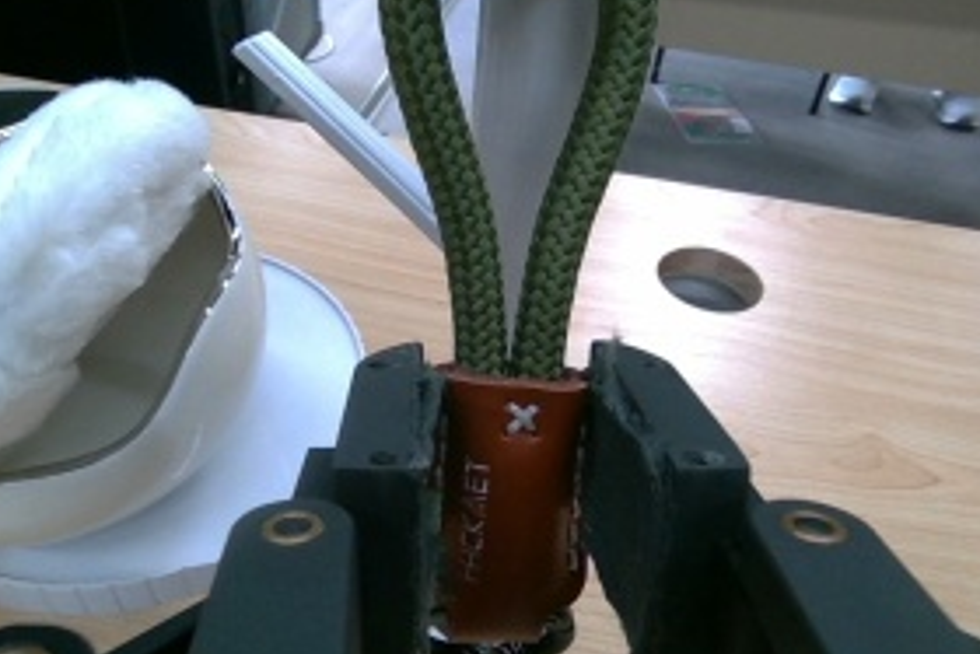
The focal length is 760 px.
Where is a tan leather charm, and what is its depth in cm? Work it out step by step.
Position in the image: (505, 459)
Opposite edges: (508, 639), (513, 380)
Apparent span = √((513 − 508)² + (639 − 380)²) = 259 px
Real span ≈ 3.2 cm
Distance = focal length × real span ÷ apparent span = 760 × 3.2 ÷ 259 = 9.4 cm
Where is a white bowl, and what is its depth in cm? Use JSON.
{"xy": [134, 428], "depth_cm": 18.8}
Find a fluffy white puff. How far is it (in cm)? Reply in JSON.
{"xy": [36, 246], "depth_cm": 14.9}
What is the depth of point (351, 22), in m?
2.18
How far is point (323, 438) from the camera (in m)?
0.26
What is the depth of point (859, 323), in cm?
34.5
